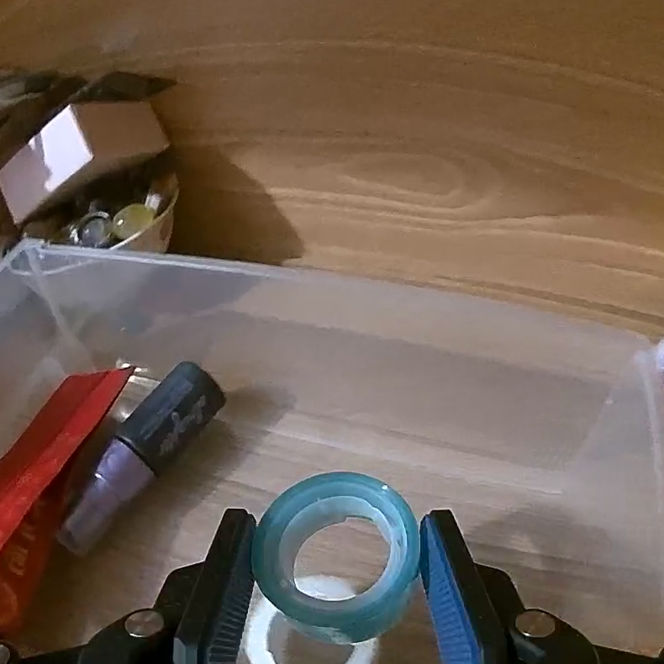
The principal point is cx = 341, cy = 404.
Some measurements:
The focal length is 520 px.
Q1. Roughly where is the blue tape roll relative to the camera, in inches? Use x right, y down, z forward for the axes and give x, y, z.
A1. (-0.2, 1.0, 4.9)

